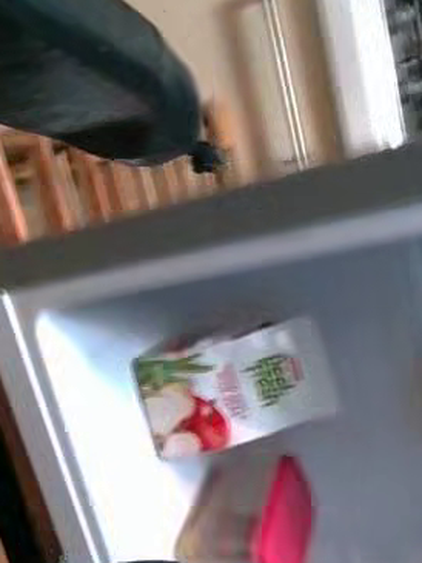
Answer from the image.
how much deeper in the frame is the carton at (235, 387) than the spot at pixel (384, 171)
roughly 148 millimetres
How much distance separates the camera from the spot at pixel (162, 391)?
roughly 409 millimetres
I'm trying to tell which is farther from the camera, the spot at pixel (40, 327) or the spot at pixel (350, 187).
the spot at pixel (40, 327)
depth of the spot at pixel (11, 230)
roughly 376 millimetres
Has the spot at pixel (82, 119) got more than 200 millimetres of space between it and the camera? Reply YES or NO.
NO
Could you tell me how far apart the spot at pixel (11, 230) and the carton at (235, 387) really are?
roughly 168 millimetres
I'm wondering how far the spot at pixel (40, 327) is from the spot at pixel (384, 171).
roughly 203 millimetres
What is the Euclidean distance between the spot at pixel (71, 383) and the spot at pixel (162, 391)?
roughly 69 millimetres
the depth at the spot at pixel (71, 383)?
roughly 361 millimetres
